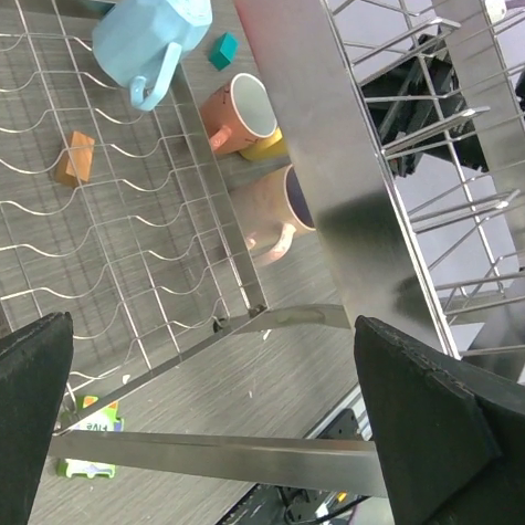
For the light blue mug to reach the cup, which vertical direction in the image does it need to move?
down
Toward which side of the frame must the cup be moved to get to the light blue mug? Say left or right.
left
